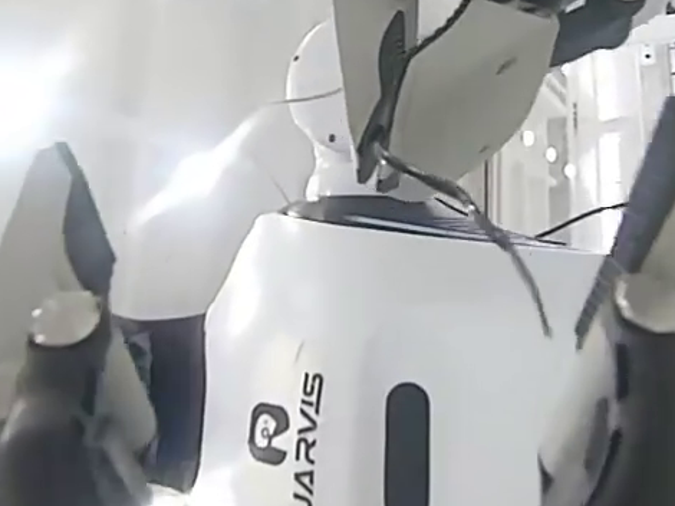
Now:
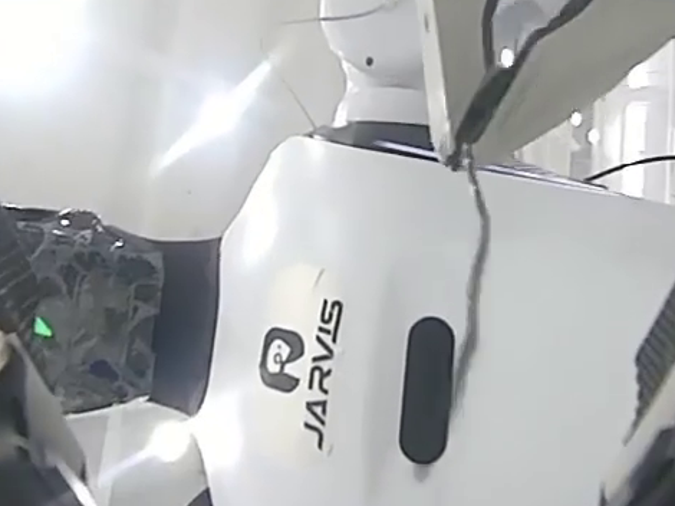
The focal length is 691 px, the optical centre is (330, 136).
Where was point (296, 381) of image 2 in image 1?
[284, 454]
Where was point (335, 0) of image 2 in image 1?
[300, 81]
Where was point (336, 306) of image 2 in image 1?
[317, 379]
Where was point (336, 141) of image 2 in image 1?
[310, 217]
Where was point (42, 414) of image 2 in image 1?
on the gripper
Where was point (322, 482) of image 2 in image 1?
out of view
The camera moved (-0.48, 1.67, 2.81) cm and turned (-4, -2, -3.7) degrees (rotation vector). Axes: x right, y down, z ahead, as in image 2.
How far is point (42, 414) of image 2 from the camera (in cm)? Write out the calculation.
Same point in image 1: it moves with the camera, so can't triangulate
Depth by eye: about 7.9 cm
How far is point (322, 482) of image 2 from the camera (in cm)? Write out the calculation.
Same point in image 1: out of view, so can't triangulate
Depth by eye: about 34.0 cm
